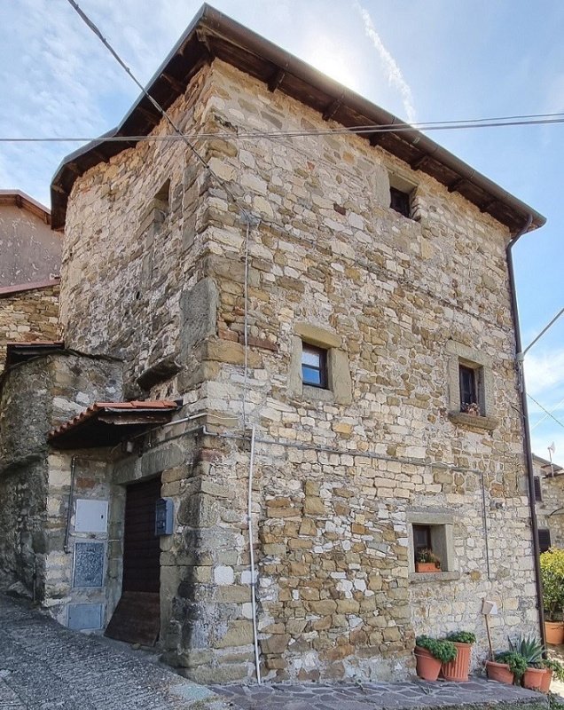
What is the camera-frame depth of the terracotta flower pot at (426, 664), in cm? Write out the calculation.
Edge pixels: (425, 649), (425, 681)
Real size parallel to the image plane ~ 33.3 cm
Size in pixels = 681 - 649 = 32 px
Focal length ~ 620 px
Distance = focal length * real size / size in pixels = 620 * 33.3 / 32 = 645.2 cm
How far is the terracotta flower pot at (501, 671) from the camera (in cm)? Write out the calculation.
Edge pixels: (485, 669), (514, 676)
Real size parallel to the image plane ~ 34.9 cm
Size in pixels = sqrt((514 - 485)**2 + (676 - 669)**2) = 30 px
Distance = focal length * real size / size in pixels = 620 * 34.9 / 30 = 721.3 cm
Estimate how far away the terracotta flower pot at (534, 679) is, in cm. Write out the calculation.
Edge pixels: (522, 678), (549, 678)
Real size parallel to the image plane ~ 32.3 cm
Size in pixels = 549 - 522 = 27 px
Distance = focal length * real size / size in pixels = 620 * 32.3 / 27 = 741.7 cm
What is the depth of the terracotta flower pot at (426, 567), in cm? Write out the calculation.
Edge pixels: (415, 567), (439, 567)
Real size parallel to the image plane ~ 28.3 cm
Size in pixels = 439 - 415 = 24 px
Distance = focal length * real size / size in pixels = 620 * 28.3 / 24 = 731.1 cm
